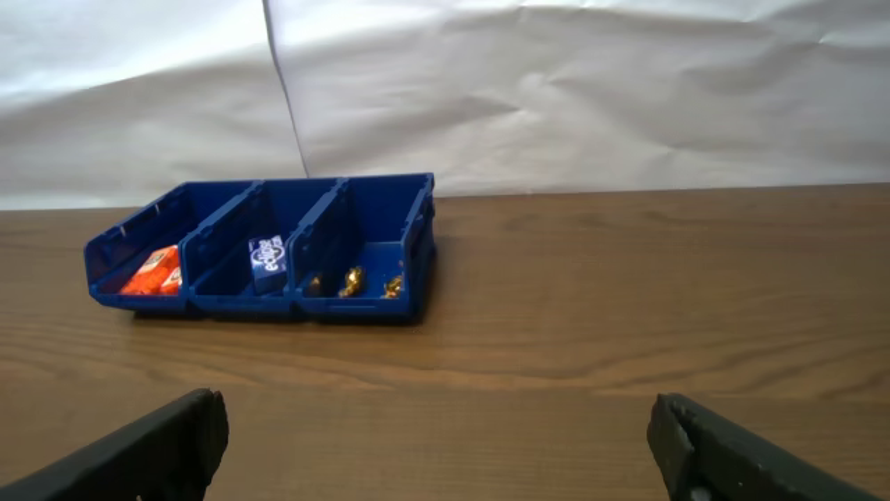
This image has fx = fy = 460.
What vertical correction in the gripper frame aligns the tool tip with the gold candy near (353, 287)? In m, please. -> 0.158 metres down
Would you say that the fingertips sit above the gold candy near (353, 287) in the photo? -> no
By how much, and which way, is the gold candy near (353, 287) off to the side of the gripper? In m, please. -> 0.089 metres to the left
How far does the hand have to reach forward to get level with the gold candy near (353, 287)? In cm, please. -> 29.0 centimetres
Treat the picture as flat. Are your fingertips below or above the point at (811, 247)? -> below
